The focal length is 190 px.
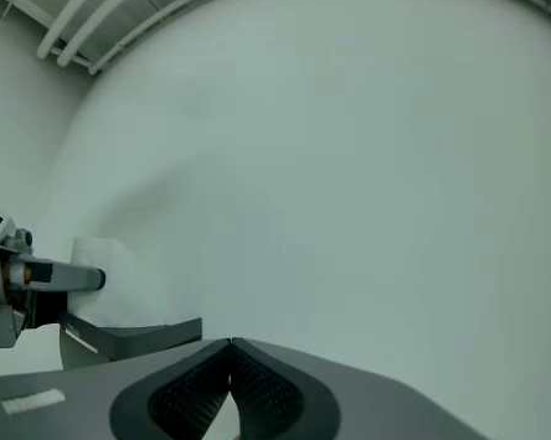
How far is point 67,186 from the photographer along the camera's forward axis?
44.6cm

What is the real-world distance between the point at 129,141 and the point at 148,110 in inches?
4.12

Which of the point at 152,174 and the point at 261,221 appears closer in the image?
the point at 261,221

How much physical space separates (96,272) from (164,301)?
12.2 cm

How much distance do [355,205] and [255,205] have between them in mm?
123

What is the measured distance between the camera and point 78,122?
0.642 meters

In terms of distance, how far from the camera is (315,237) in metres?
0.218

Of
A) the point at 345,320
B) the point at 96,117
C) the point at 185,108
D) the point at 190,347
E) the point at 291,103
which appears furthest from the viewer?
the point at 96,117

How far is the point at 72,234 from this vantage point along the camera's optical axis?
1.138 feet

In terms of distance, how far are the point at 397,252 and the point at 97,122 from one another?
103.0cm

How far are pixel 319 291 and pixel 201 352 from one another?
0.152 m

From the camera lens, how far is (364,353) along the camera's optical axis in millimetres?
168

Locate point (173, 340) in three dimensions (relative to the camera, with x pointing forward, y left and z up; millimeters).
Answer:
(160, 110, -133)

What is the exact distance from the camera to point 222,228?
24.6cm

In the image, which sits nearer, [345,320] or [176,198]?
[345,320]

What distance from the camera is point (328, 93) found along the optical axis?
0.279 m

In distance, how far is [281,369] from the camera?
2.49 inches

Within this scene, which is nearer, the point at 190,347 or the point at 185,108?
the point at 190,347

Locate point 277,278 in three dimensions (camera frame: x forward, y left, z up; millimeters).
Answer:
(212, -3, -67)

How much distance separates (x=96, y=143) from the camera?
18.47 inches

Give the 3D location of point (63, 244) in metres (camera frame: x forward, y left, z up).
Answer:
(0.348, 0.636, -0.049)

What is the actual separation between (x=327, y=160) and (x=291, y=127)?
0.078m

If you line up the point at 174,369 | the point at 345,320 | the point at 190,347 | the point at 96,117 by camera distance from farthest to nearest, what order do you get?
the point at 96,117 → the point at 345,320 → the point at 190,347 → the point at 174,369
